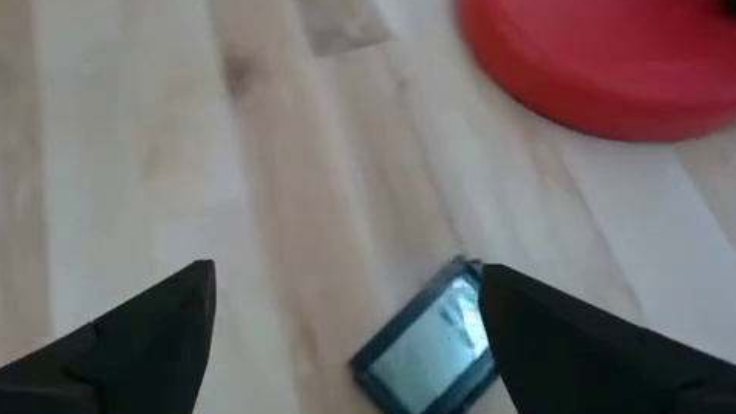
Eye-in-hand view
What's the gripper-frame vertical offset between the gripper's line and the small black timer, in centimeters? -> Down: 5.9 cm
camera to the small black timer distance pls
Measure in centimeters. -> 17.0 cm
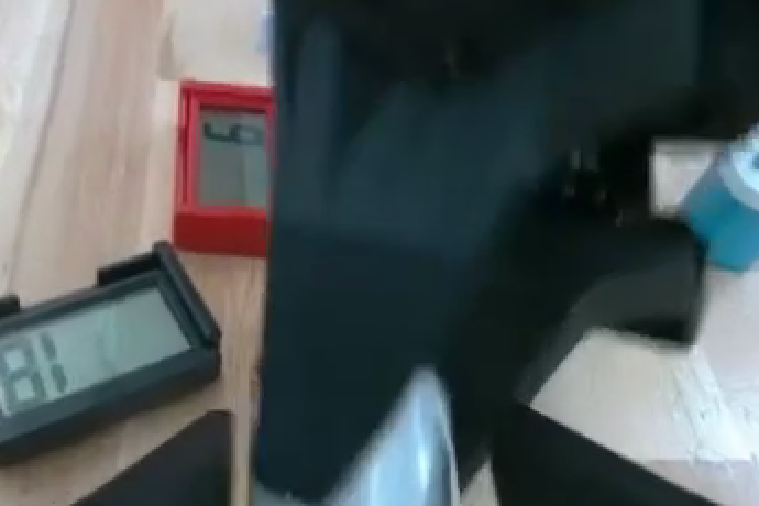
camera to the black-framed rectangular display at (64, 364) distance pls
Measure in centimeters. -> 17.1 cm
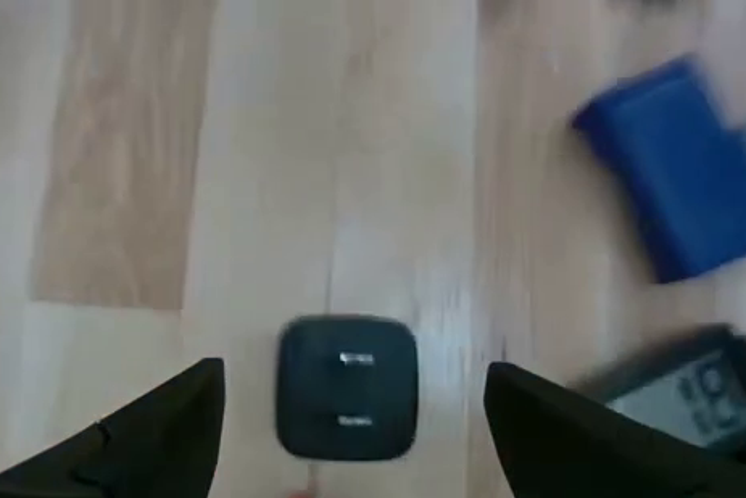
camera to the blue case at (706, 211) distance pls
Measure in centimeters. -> 15.1 cm
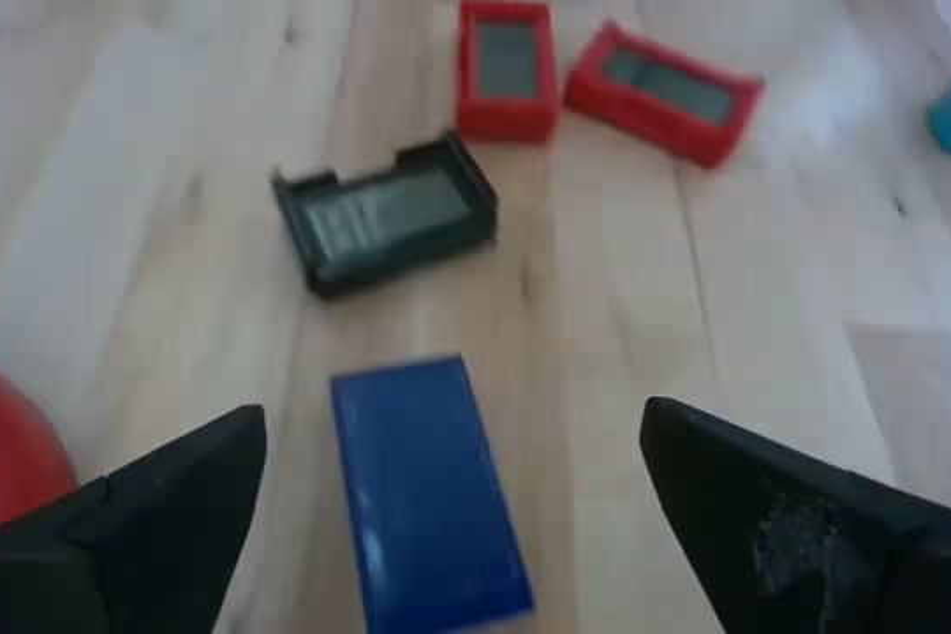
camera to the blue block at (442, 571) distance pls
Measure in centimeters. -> 9.6 cm
